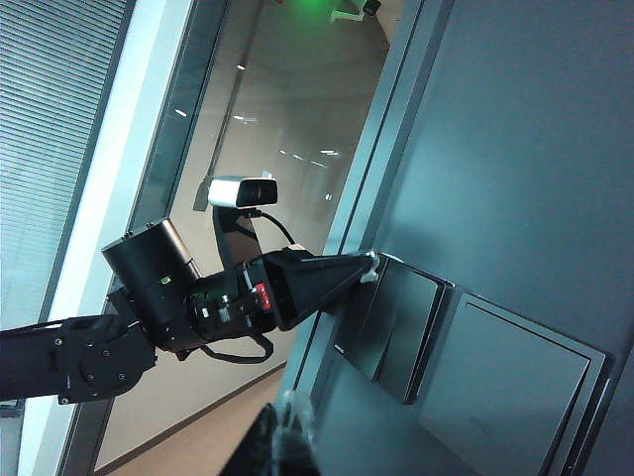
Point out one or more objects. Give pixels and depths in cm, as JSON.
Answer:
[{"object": "dark wall panel", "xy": [525, 160], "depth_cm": 26.6}, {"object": "larger blank plate", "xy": [509, 382], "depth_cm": 23.4}]

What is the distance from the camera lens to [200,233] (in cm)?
161.4

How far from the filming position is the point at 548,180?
25.1 cm

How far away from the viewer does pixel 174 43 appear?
1262 millimetres

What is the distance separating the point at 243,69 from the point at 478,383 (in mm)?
1532

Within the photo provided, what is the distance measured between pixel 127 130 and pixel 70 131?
0.177 meters

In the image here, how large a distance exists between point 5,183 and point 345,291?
1160mm

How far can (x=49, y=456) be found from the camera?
1228 millimetres

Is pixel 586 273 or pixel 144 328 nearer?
pixel 586 273

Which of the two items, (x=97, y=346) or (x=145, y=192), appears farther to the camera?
(x=145, y=192)

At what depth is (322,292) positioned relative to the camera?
345 mm

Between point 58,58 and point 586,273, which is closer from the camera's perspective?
point 586,273

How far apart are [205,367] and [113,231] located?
78.9cm

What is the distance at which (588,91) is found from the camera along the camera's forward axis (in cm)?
24.4

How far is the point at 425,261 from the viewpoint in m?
0.309

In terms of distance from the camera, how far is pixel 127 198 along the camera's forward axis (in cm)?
125.0

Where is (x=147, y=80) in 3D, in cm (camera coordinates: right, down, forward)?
(-47.4, -42.0, 122.2)

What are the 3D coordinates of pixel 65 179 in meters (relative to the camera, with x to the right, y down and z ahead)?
(-0.716, -0.158, 1.263)
